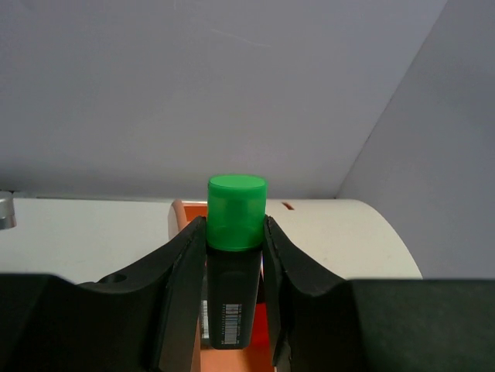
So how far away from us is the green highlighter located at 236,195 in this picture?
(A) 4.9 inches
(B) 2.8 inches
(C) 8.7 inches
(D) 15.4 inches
(A)
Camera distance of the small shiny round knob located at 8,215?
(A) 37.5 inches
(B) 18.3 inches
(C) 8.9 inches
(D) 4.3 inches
(C)
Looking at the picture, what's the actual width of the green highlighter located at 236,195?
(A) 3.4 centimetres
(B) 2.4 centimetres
(B)
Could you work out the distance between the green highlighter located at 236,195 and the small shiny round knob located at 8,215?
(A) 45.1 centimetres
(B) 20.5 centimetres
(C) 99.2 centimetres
(B)
